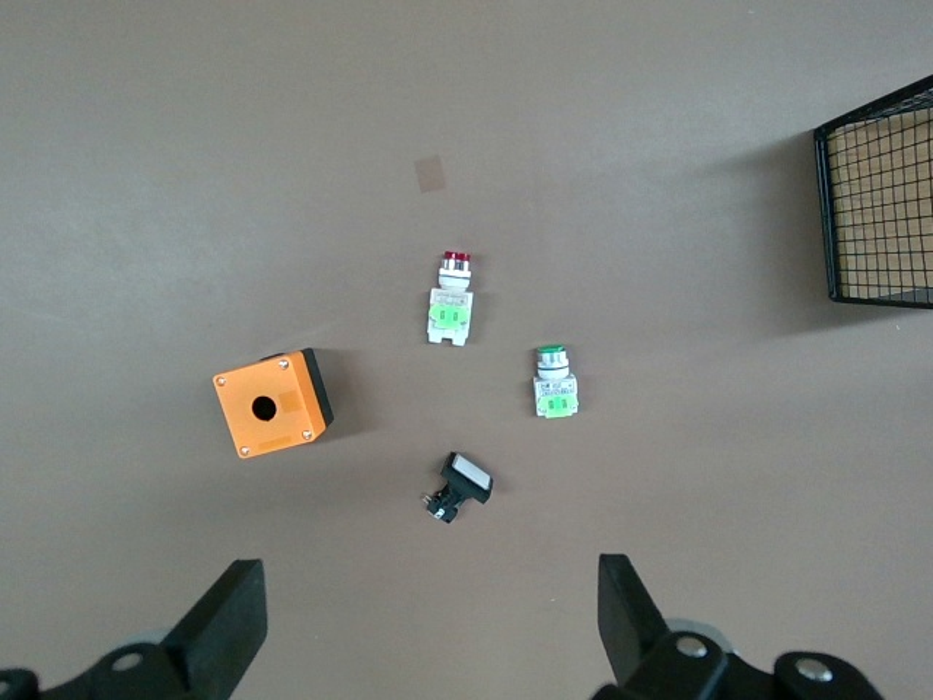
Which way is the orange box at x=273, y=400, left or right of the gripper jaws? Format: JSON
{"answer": "left"}
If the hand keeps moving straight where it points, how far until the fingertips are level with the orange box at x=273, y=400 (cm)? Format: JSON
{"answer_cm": 31.9}
